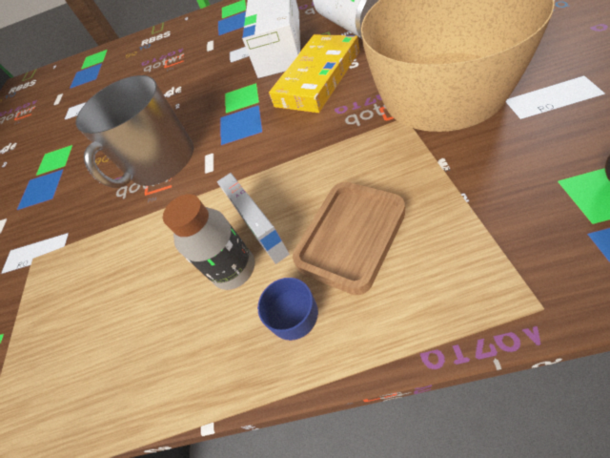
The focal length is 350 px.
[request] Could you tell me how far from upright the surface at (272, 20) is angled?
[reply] 90 degrees.
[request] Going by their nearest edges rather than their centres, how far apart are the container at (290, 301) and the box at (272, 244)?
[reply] 1.1 inches.
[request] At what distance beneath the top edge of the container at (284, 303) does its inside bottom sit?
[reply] 0.8 inches.
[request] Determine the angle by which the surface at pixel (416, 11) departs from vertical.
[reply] 10 degrees.
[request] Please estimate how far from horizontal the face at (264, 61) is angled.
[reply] 90 degrees.
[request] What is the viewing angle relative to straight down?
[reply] 37 degrees.
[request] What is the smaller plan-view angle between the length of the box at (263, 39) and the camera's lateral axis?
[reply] 88 degrees.
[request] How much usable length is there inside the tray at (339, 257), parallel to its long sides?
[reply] 3.3 inches.
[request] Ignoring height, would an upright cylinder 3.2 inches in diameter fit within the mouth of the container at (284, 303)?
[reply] Nope.
